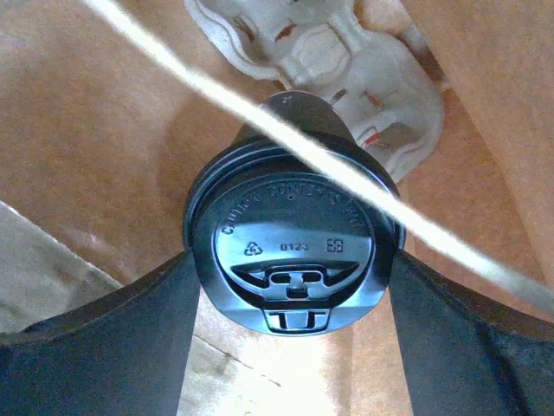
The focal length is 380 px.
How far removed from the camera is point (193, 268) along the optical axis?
0.446 ft

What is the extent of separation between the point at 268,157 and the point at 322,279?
0.048 m

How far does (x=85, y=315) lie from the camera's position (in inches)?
3.40

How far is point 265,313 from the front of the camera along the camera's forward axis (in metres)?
0.137

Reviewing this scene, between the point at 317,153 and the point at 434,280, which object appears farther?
the point at 317,153

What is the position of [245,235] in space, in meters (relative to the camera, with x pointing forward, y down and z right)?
(0.133, 0.010, -0.011)

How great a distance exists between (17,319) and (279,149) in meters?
0.241

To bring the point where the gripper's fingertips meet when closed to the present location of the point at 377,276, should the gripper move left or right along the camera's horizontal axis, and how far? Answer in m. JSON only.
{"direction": "right", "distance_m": 0.030}

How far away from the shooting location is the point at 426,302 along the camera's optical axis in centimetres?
10.0

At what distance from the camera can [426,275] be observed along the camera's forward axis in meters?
0.111

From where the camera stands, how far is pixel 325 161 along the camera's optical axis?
0.127 metres

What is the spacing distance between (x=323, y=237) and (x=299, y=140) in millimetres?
35

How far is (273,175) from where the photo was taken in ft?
0.409

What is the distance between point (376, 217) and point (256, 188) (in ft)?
0.141

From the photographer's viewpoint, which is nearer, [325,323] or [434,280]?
[434,280]

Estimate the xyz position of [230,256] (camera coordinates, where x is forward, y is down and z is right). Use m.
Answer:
(0.136, 0.018, -0.017)

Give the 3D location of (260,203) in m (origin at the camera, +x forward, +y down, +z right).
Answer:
(0.129, -0.002, -0.005)

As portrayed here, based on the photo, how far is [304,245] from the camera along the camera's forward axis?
0.133m

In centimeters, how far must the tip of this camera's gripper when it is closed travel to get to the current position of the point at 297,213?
2.7

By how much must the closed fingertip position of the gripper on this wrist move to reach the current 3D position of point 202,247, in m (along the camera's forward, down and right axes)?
(-0.014, -0.006, -0.034)

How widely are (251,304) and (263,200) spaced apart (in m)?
0.037

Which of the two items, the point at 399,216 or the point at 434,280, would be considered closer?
the point at 434,280

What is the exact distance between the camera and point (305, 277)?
13.6 centimetres

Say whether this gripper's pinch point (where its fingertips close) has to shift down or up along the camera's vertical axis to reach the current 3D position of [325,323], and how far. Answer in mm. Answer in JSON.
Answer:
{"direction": "down", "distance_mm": 23}
